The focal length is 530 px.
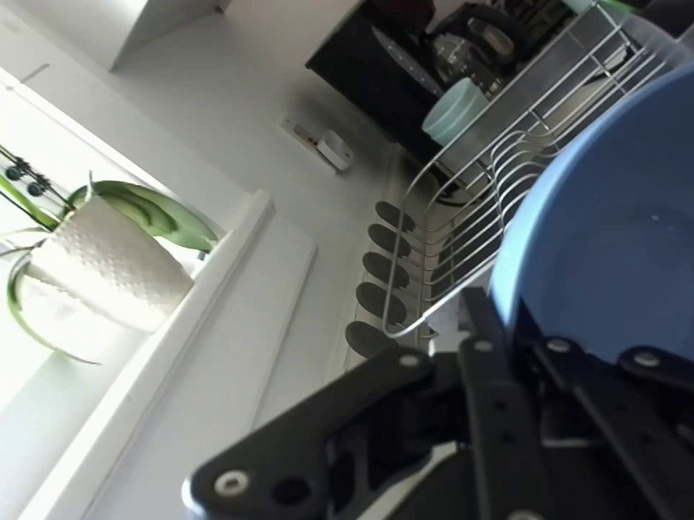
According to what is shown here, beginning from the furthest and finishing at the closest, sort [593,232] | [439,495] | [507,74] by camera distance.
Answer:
[507,74]
[593,232]
[439,495]

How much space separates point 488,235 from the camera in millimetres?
582

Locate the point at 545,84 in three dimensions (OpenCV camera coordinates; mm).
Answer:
(233, -206, 605)

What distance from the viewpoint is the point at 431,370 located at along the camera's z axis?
121 mm

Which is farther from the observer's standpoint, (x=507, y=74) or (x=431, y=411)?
(x=507, y=74)

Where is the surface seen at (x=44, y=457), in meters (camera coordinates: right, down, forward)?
(-0.219, 0.144, 0.408)

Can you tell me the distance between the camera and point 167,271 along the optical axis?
485 millimetres

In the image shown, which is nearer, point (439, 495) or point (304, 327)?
point (439, 495)

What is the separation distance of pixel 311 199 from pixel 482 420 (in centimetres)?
67.3

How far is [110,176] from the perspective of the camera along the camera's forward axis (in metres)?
0.559

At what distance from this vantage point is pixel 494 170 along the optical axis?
60.9 cm

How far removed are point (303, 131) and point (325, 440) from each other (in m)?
0.803

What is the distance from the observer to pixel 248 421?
17.83 inches

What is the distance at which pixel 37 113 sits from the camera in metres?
0.537

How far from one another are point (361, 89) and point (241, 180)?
277 mm

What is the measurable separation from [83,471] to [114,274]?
16.4 cm

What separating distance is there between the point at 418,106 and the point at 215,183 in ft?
1.194

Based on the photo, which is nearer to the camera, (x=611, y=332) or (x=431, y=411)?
(x=431, y=411)

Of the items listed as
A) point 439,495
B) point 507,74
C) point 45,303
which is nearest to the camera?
point 439,495

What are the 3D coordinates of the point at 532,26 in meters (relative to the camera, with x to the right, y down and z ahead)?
(0.363, -0.458, 1.012)

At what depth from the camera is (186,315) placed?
1.532 ft

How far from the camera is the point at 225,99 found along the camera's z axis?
770mm

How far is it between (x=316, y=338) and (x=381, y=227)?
0.160 m
